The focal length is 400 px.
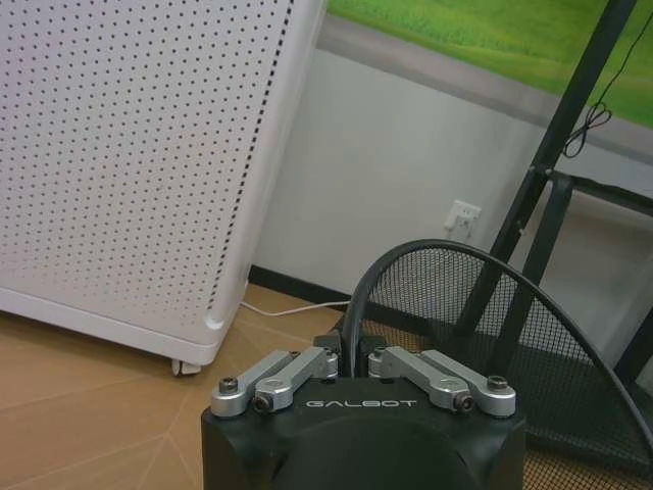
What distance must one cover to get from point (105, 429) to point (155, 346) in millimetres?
144

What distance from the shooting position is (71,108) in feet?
1.884

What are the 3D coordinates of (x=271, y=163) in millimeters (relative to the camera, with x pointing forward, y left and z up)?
(644, 89, 138)

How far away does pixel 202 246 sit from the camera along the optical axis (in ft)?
2.081

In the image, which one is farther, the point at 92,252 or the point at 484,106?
the point at 484,106

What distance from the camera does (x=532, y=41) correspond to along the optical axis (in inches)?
39.53

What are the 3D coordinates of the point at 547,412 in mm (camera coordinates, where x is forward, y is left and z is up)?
(887, -491, -363)

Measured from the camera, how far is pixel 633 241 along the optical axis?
115.4cm

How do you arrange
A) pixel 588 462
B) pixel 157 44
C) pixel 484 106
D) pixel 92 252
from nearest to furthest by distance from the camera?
pixel 157 44, pixel 92 252, pixel 588 462, pixel 484 106

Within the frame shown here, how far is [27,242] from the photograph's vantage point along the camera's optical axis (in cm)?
63.3

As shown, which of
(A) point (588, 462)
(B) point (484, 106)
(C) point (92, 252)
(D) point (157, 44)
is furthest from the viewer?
(B) point (484, 106)

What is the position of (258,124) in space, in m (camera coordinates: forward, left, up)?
(0.584, 0.100, 0.184)

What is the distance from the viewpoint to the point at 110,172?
600 millimetres

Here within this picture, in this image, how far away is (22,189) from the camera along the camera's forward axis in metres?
0.609

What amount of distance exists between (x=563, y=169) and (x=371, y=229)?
551 mm

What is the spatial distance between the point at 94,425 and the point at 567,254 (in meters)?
1.224

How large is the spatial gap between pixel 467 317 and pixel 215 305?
0.677 meters

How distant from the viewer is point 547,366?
1.105 meters

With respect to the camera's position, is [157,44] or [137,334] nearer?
[157,44]

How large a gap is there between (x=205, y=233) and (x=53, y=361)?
0.350m

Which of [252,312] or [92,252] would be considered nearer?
[92,252]

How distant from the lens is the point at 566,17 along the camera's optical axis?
38.87 inches

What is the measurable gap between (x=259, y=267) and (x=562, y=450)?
85.6 centimetres
